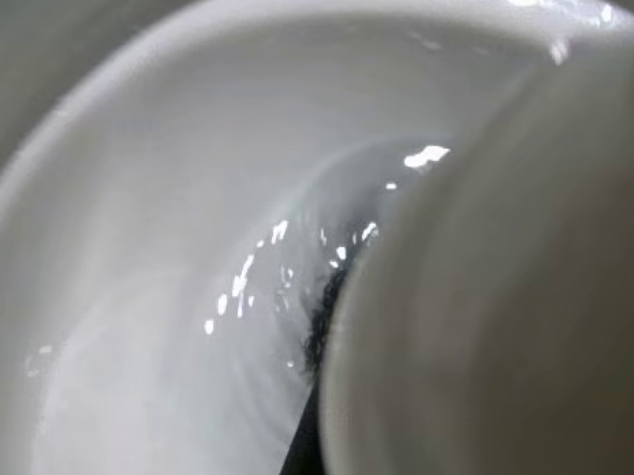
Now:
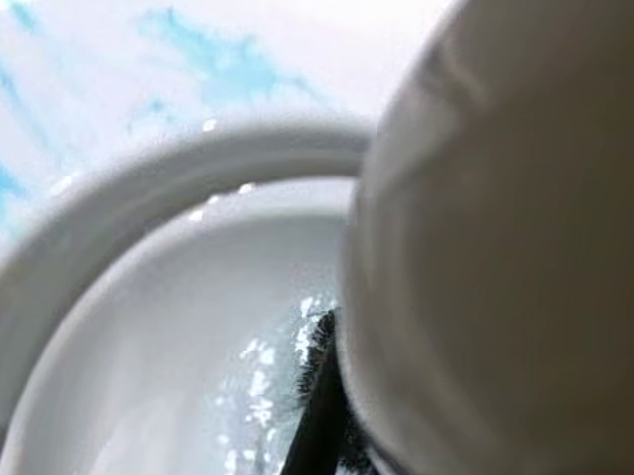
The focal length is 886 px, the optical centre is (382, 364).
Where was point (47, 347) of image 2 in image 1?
[2, 178]
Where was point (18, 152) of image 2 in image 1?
out of view
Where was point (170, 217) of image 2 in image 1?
out of view
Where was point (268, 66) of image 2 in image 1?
out of view
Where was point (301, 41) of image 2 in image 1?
out of view
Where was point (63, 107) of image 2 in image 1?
out of view
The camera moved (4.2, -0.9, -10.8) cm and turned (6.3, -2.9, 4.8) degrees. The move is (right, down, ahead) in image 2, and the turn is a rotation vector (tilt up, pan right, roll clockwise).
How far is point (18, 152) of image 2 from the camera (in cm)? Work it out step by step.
In image 1: out of view, so can't triangulate
Depth ≈ 30.1 cm
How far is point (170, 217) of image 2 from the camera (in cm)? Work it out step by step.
In image 1: out of view, so can't triangulate
Depth ≈ 34.3 cm
